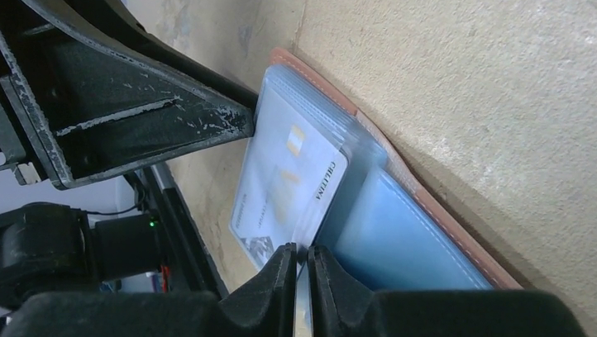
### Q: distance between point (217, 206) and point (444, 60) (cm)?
20.8 centimetres

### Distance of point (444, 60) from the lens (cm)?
10.5 centimetres

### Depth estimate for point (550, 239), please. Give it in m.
0.086 metres

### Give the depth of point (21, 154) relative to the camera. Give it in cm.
15.4 centimetres

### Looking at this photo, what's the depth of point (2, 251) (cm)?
30.1 centimetres

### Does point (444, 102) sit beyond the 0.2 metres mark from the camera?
no

